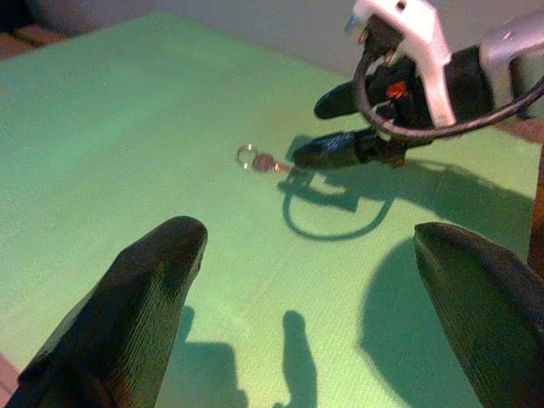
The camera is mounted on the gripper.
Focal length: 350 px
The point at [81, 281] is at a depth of 22.5 cm.
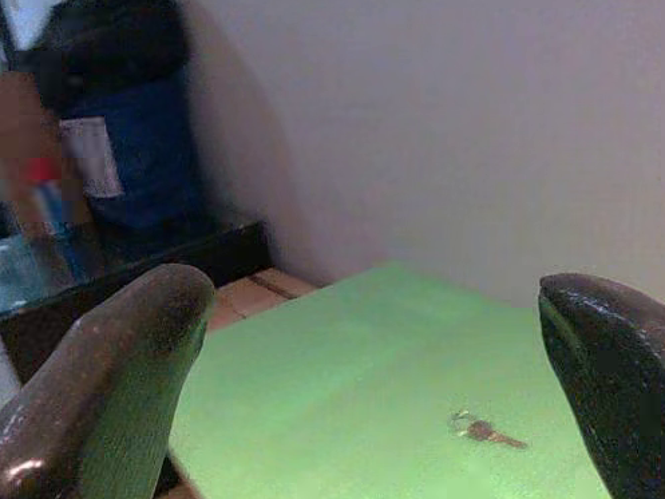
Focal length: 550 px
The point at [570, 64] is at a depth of 53.1 cm.
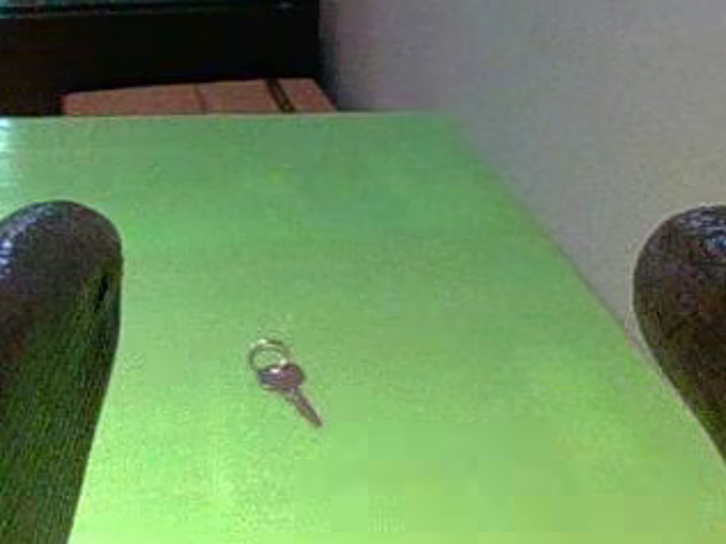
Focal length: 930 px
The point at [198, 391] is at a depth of 47.6 cm.
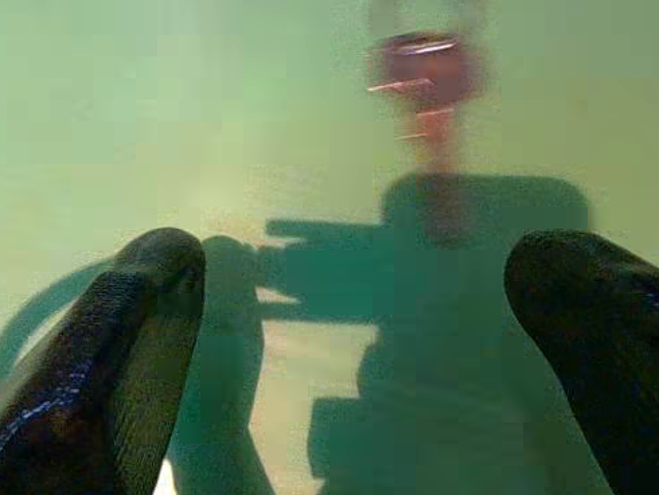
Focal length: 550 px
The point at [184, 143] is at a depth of 12.6 cm.
